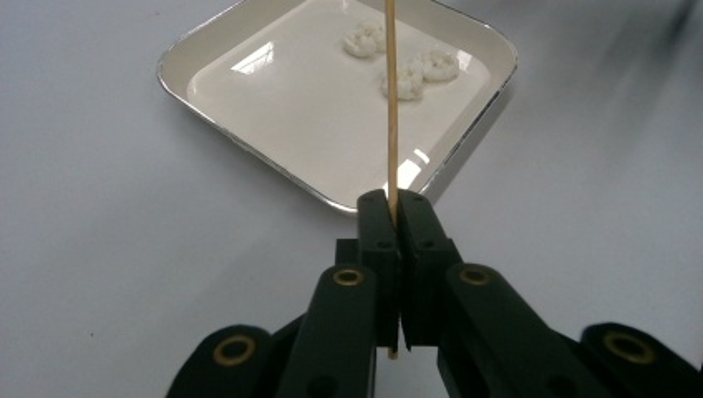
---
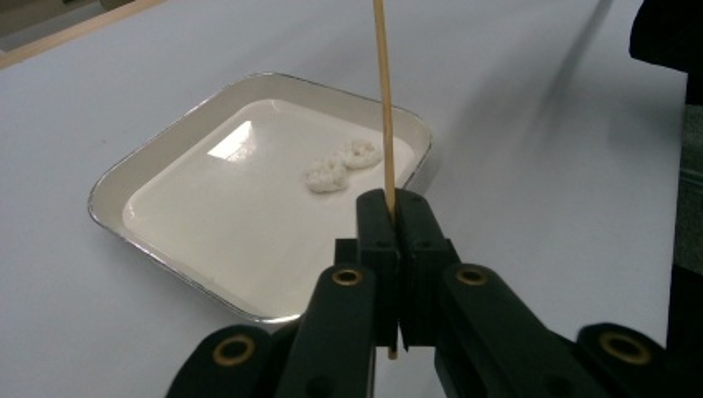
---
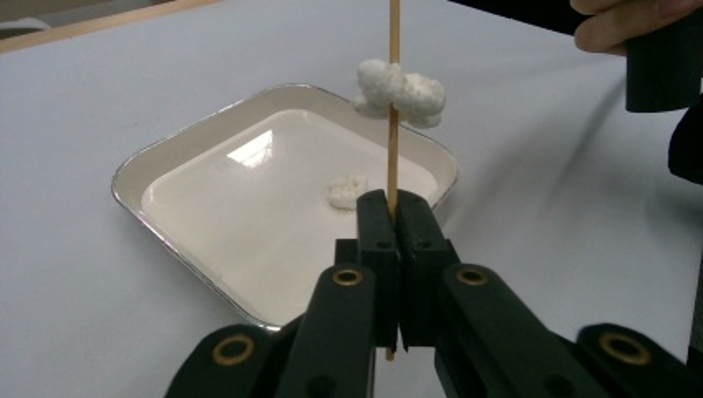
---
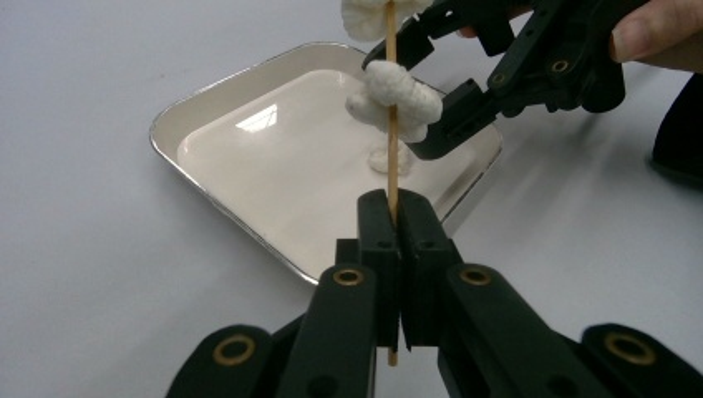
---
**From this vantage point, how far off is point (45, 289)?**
0.141 meters

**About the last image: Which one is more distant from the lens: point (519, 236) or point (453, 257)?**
Point (519, 236)

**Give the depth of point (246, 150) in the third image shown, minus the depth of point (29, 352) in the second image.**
0.082 meters

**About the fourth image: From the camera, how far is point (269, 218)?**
0.172 meters

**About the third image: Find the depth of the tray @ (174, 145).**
0.215 meters

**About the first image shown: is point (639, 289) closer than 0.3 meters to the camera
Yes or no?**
Yes

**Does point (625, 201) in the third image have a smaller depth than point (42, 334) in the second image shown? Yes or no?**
No

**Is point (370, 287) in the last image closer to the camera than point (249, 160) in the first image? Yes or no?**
Yes

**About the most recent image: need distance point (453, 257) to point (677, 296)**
0.165 meters

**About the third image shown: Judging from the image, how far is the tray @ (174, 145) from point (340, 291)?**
0.187 meters

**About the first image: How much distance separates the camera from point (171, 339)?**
0.130 meters

